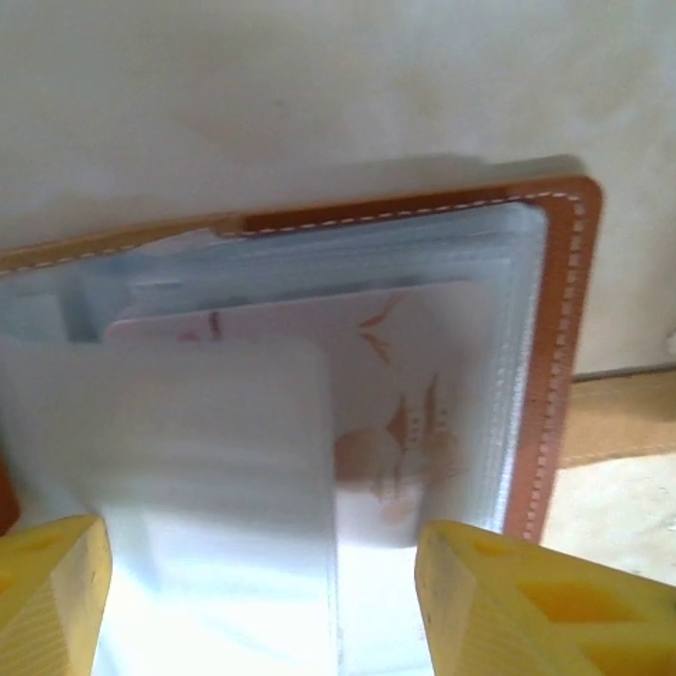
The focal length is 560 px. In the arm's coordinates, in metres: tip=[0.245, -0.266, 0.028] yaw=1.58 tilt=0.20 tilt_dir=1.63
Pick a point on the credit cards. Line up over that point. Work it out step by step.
Credit cards: at (409, 423)
Going straight down, the gripper lands at: (256, 521)
Error right in the picture ≈ 0.026 m
Error up in the picture ≈ 0.019 m
Picture right, in the arm's axes = (cos(yaw), sin(yaw)) = (cos(1.58), sin(1.58)) = (-0.009, 1.000)
Picture up, in the arm's axes = (-sin(yaw), cos(yaw)) = (-1.000, -0.009)
Move = error right * picture right + error up * picture up = 0.026 * (-0.009, 1.000) + 0.019 * (-1.000, -0.009) = (-0.019, 0.026) m
New position = tip + move = (0.245, -0.266) + (-0.019, 0.026) = (0.226, -0.240) m
Length of the move = sqrt((-0.019)^2 + 0.026^2) = 0.032 m
Lined up already (within 0.02 m)? 0.032 >= 0.02, so no
